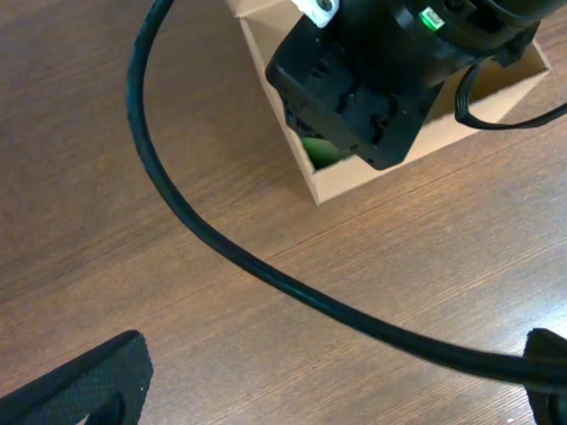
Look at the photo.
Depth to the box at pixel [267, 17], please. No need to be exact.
Roughly 291 millimetres
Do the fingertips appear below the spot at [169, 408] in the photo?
No
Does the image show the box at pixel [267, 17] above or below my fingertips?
Above
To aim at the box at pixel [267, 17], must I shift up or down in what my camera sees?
Up
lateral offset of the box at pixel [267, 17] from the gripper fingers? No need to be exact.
Left by 56 millimetres
